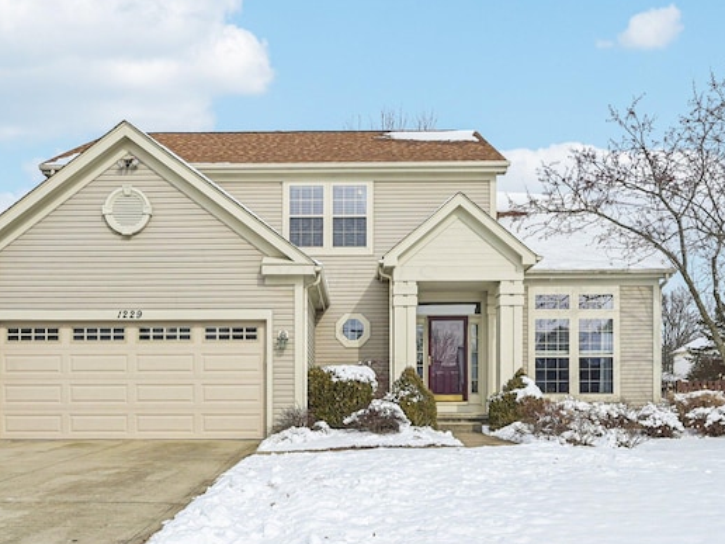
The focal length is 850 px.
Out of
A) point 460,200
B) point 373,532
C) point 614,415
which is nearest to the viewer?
point 373,532

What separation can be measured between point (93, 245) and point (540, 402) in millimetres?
8875

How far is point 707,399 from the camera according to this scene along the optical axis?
16.7 m

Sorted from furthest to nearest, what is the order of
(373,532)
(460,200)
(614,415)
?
(460,200) → (614,415) → (373,532)

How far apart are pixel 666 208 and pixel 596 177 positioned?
1.62m

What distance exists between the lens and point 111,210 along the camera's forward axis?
16031mm

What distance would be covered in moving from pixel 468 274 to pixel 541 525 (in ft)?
33.5

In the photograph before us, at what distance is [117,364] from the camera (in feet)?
52.2

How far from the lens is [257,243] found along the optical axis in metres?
15.9

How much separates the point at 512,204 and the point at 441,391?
184 inches

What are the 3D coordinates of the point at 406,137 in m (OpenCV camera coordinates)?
(1.15, -3.52, 22.12)

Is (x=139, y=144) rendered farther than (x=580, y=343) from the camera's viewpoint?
No

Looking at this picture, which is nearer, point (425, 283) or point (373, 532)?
point (373, 532)

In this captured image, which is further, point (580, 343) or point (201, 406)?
point (580, 343)

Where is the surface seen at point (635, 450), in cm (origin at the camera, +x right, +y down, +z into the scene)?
(412, 269, 1284)

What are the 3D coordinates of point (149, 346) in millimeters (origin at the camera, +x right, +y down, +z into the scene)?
(-4024, 1407, 15922)

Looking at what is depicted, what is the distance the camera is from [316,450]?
13272 millimetres

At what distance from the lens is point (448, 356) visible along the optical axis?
19718 millimetres

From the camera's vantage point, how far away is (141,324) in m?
16.0

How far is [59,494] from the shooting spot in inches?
381

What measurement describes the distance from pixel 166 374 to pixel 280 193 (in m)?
5.93

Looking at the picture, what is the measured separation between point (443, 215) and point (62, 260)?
295 inches

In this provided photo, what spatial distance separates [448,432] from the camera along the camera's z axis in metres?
15.2
